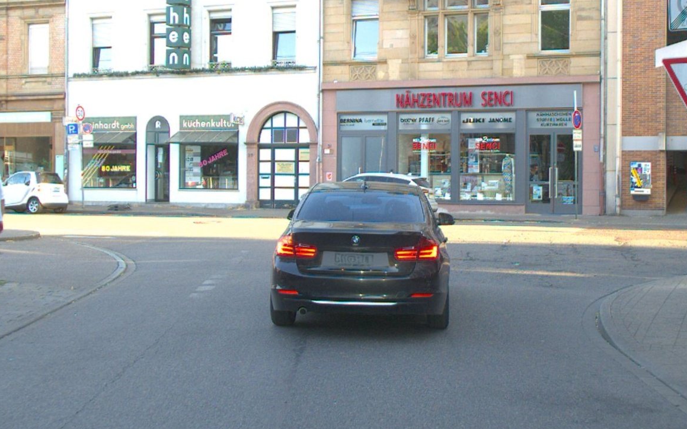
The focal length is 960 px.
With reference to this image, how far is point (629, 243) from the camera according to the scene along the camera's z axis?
19.5 metres

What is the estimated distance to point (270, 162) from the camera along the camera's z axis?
37816 millimetres

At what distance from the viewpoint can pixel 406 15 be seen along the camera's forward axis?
35104mm

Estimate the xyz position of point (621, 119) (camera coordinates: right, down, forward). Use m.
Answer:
(9.52, -3.09, 32.15)

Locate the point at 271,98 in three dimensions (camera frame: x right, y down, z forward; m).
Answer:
(-2.81, -4.32, 37.41)

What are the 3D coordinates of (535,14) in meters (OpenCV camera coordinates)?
(6.80, -6.74, 33.28)

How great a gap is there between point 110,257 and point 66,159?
24.0 m

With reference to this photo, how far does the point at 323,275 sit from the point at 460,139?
2959 centimetres

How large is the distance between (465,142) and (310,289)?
29.7 metres

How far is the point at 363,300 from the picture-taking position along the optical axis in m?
8.68

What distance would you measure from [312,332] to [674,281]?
246 inches

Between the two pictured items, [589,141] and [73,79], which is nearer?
[589,141]

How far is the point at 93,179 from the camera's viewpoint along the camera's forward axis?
4144 centimetres

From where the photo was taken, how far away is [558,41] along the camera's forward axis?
4025 cm

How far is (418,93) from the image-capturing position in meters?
35.0

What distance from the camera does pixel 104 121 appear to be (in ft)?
133

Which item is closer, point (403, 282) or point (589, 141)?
point (403, 282)

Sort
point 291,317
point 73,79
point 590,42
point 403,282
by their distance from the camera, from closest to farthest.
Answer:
1. point 403,282
2. point 291,317
3. point 590,42
4. point 73,79

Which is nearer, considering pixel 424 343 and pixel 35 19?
pixel 424 343

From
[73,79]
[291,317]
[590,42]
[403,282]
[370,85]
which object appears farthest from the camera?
[73,79]

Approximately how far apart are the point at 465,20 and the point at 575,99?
1072 cm

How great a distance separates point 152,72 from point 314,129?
7.78 meters

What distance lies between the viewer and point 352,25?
119 ft
